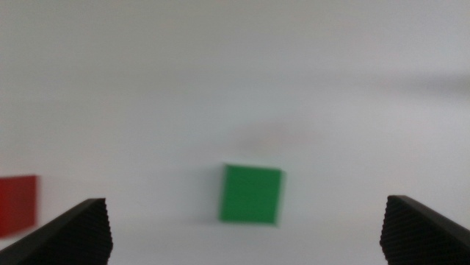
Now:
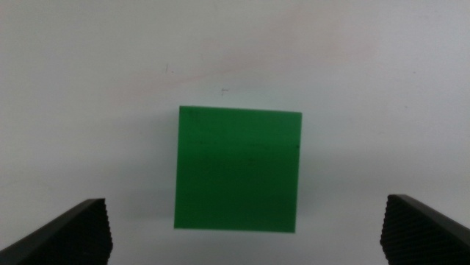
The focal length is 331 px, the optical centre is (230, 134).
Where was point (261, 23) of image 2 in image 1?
[265, 124]
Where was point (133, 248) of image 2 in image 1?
[191, 245]
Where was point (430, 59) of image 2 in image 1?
[354, 146]
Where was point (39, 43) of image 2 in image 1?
[150, 130]
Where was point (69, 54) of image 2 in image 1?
[165, 137]
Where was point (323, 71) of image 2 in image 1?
[297, 150]
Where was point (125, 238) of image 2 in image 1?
[187, 238]
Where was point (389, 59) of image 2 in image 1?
[332, 145]
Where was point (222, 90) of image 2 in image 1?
[244, 159]
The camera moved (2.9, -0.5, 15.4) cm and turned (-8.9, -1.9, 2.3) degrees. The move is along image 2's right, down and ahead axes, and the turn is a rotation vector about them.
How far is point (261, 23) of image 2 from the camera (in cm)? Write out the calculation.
Same point in image 1: (265, 124)
Lens distortion: small
Without the rotation = (265, 124) rotated by (8.9, 1.9, -2.3) degrees = (275, 70)
Disparity in y = 70 − 23 = 47 px
Pixels from centre = 70 − 134 = -64 px
Depth = (focal length × move down − pixels from centre × move ahead) ÷ disparity = (331 × (-0.5) − (-64) × 15.4) ÷ 47 = (-165.5 − (-985.6)) ÷ 47 = 820.1 ÷ 47 = 17.4 cm
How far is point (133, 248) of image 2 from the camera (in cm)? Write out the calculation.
Same point in image 1: (191, 245)
Lens distortion: small
Without the rotation = (191, 245) rotated by (8.9, 1.9, -2.3) degrees = (207, 191)
Disparity in x = 207 − 133 = 74 px
Pixels from centre = 207 − 230 = -23 px
Depth = (focal length × move right − pixels from centre × move ahead) ÷ disparity = (331 × 2.9 − (-23) × 15.4) ÷ 74 = (959.9 − (-354.2)) ÷ 74 = 1314.1 ÷ 74 = 17.8 cm
